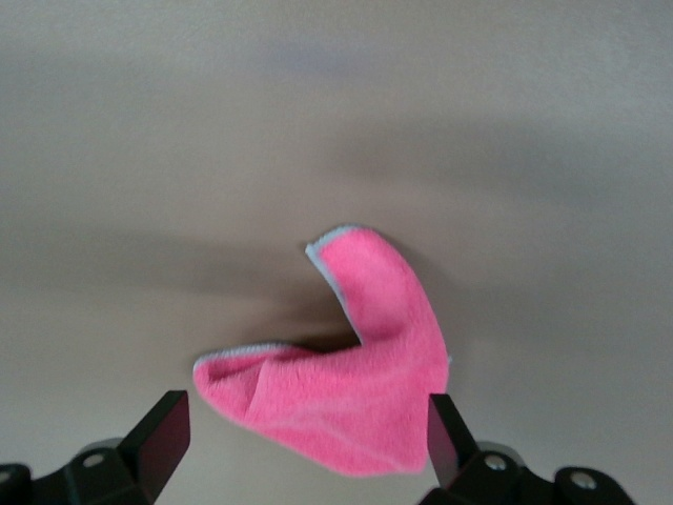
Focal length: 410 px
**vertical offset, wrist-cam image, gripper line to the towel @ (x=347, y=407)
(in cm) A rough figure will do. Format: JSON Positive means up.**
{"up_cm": -4}

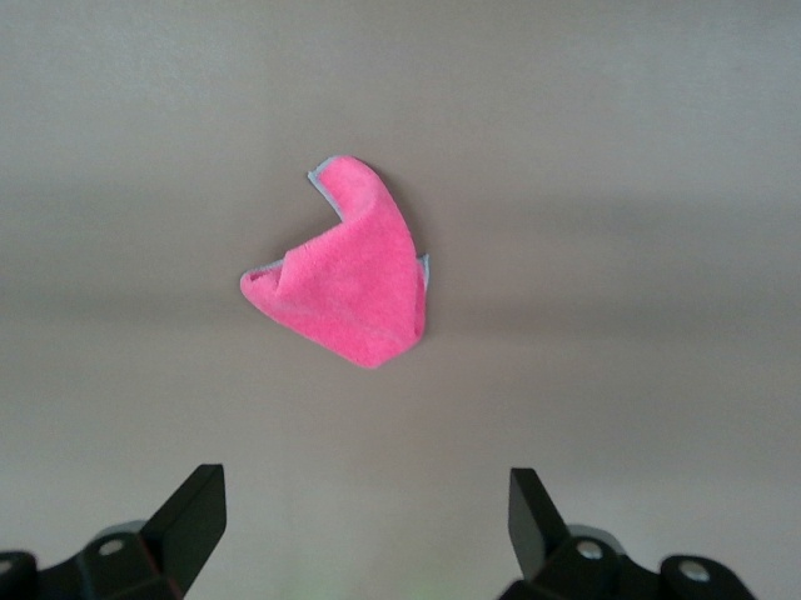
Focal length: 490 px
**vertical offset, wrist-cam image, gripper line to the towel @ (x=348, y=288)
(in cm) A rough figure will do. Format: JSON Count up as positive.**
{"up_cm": 4}

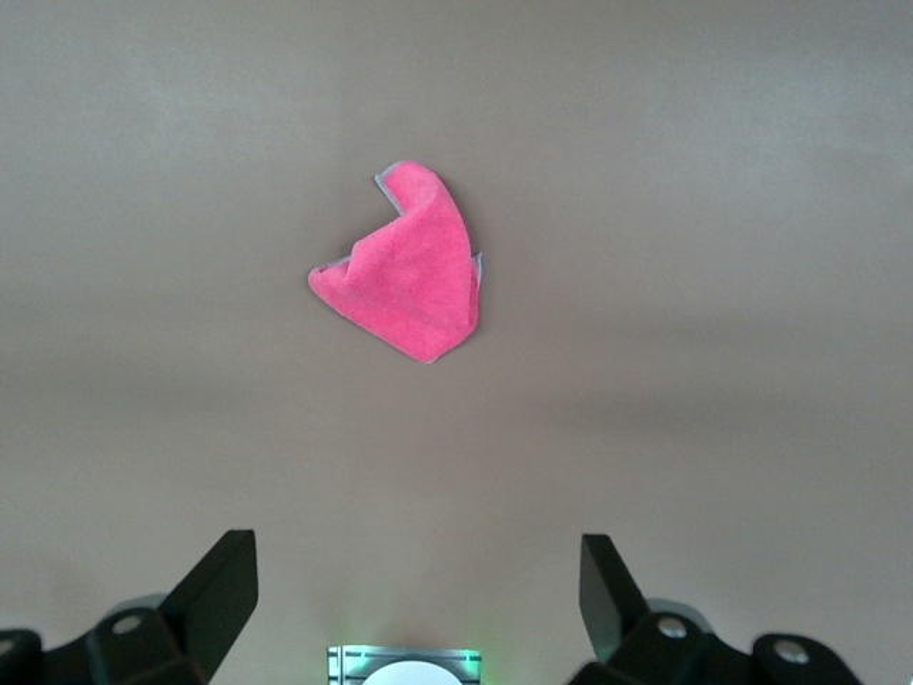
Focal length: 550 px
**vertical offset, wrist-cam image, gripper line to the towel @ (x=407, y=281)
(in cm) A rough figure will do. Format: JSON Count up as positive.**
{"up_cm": 8}

